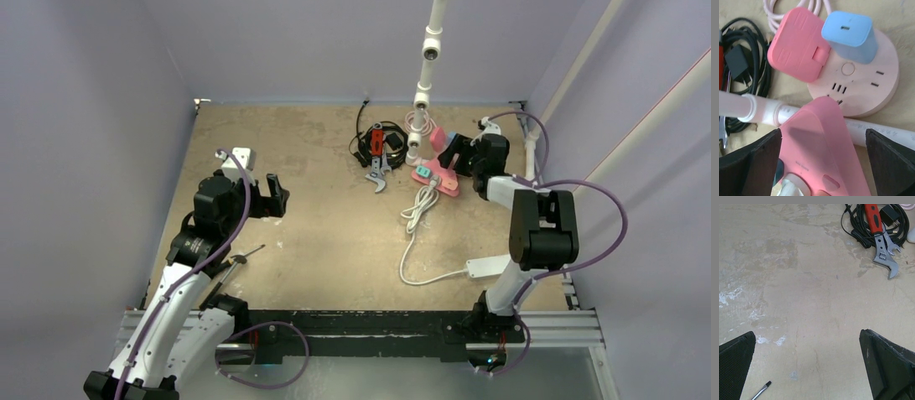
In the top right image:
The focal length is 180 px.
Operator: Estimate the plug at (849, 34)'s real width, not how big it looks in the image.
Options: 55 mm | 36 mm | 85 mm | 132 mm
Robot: 55 mm
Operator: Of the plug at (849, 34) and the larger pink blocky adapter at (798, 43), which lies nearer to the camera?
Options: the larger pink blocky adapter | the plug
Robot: the plug
